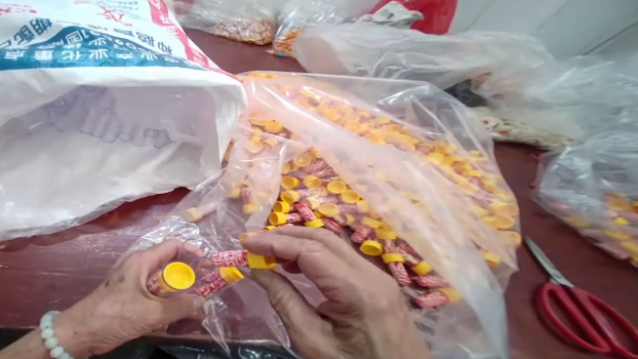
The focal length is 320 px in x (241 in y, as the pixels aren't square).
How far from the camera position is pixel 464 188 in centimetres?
59.2

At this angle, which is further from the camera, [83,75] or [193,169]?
[193,169]

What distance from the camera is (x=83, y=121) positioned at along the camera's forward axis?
0.434 metres

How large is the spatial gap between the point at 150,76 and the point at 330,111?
324mm

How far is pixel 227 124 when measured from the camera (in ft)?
1.422

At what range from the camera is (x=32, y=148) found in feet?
1.214

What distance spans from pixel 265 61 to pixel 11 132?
828 millimetres

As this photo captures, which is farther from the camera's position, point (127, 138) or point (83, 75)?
point (127, 138)

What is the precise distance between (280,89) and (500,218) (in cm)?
38.2

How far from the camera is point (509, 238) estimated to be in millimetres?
538

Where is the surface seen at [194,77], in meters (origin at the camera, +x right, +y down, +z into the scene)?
(-0.136, -0.158, 0.347)

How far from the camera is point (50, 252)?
28.5 centimetres

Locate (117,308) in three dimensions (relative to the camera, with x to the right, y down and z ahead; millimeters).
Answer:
(-132, 120, 193)

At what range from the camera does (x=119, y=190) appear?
0.337 meters

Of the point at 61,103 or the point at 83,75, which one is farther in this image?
the point at 61,103

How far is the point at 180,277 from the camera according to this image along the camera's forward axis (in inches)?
8.21

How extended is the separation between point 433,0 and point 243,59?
0.508 metres

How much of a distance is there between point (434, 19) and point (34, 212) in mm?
1142

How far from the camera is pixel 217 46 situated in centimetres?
98.8

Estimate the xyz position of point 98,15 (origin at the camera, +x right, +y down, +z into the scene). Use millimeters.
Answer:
(-306, -325, 382)

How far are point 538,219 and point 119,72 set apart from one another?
2.461 ft
